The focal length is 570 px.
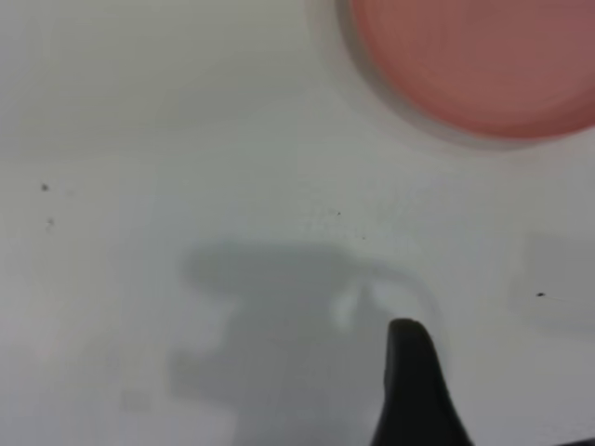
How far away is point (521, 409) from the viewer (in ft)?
1.090

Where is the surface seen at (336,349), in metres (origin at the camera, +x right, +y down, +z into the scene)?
(0.019, 0.070, 0.331)

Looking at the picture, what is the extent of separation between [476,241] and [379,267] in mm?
60

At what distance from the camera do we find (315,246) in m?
0.335

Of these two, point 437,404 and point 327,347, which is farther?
point 327,347

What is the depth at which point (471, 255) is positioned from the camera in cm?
33.8

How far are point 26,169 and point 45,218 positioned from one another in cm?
3.1

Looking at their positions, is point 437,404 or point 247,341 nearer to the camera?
point 437,404

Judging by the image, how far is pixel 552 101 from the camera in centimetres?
34.8

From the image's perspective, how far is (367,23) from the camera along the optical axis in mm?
345

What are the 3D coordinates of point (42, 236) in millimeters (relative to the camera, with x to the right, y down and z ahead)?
(-150, 4, 330)

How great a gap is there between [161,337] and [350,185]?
14.1 cm

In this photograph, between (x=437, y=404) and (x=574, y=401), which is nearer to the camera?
(x=437, y=404)

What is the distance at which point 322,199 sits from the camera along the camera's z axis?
33.8 centimetres

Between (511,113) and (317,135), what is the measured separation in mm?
118

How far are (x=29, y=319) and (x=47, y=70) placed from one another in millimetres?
146

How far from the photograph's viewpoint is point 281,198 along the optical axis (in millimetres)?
337

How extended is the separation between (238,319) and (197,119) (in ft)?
0.397

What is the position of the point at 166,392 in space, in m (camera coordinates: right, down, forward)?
(-0.078, 0.093, 0.326)

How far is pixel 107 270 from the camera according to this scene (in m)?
0.330

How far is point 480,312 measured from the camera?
33.5 centimetres
